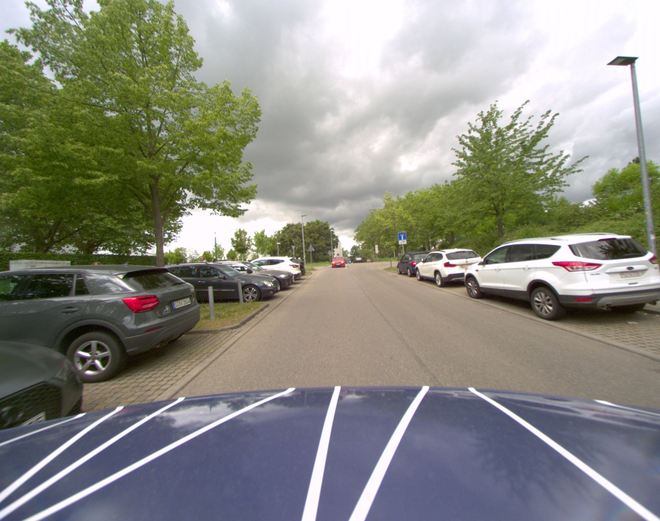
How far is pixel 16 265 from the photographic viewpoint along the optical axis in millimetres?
10609

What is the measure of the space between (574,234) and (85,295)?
14752 mm

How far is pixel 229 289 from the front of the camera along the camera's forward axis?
29.6 ft

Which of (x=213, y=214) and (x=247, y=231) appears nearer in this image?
(x=213, y=214)

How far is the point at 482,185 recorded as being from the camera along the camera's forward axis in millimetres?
17148

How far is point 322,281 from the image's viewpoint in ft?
56.1

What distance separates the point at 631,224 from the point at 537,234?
3.36 metres

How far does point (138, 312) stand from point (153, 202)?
14.7 feet

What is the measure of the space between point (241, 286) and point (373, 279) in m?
9.49

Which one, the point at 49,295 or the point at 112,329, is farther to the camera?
the point at 49,295

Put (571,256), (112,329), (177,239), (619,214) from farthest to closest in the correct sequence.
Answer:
(177,239), (619,214), (571,256), (112,329)

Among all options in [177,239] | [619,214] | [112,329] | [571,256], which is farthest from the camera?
[177,239]

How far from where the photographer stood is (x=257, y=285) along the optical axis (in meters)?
9.06

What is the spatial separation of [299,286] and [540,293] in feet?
37.0

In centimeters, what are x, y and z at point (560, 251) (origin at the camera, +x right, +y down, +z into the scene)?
(450, -18, 493)

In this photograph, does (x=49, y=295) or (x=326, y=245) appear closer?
(x=49, y=295)

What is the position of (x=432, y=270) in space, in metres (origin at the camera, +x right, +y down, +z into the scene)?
(4.48, 0.42, 11.21)

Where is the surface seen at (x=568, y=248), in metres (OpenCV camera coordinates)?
(4.56, -0.22, 4.81)

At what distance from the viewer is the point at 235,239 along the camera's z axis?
3276 cm

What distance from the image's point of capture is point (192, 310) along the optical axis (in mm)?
4868

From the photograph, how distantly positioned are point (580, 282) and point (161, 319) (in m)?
6.96

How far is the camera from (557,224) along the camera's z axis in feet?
40.7

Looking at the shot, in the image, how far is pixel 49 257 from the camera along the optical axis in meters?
13.8
